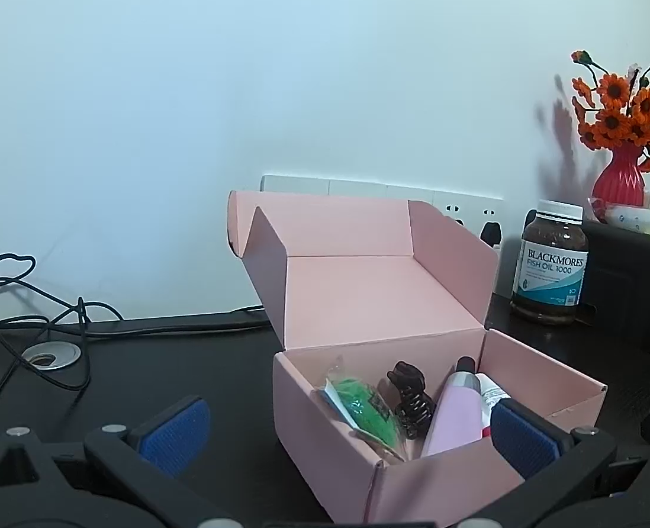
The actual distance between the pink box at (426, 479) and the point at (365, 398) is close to 0.073 m.
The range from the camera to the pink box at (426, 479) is 0.169 m.
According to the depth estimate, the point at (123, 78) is 0.417 m from the camera.
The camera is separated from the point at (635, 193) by 0.652 m.
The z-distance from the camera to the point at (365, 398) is 0.237 m.
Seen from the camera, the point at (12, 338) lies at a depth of 0.350 m.
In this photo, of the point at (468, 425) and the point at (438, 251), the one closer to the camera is the point at (468, 425).
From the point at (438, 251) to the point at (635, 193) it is 0.547 m.
